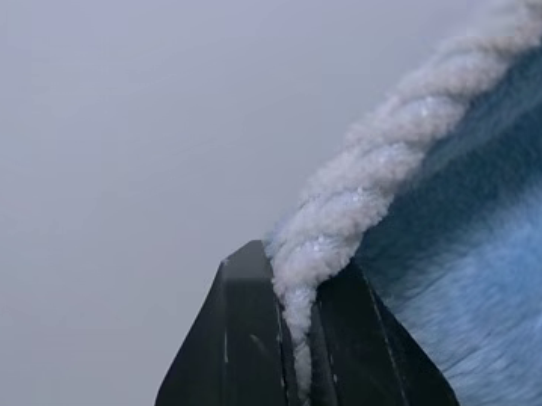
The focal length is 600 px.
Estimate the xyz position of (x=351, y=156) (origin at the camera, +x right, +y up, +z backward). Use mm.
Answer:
(11, 6, -83)

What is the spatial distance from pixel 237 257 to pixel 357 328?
19mm

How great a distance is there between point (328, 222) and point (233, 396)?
2.6cm

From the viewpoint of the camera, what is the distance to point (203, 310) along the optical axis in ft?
0.243

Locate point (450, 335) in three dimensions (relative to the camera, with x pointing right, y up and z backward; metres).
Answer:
(0.030, -0.022, -0.101)

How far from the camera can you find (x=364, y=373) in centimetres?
6.9

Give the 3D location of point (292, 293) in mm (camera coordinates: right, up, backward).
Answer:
(3, -12, -77)

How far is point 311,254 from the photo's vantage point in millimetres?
78

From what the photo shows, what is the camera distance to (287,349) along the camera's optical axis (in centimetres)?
7.3

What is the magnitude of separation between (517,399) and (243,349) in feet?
0.182

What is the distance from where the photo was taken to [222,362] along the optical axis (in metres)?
0.068

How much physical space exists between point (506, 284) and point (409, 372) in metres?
0.039

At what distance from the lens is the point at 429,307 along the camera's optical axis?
0.335 feet

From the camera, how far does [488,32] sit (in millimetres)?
81

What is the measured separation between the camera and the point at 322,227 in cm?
7.9

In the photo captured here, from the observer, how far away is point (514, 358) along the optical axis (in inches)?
3.95
